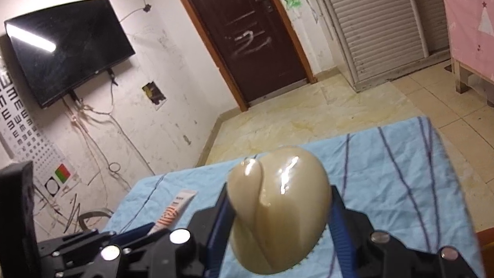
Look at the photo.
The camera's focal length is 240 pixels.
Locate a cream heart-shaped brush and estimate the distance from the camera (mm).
(279,200), 97 mm
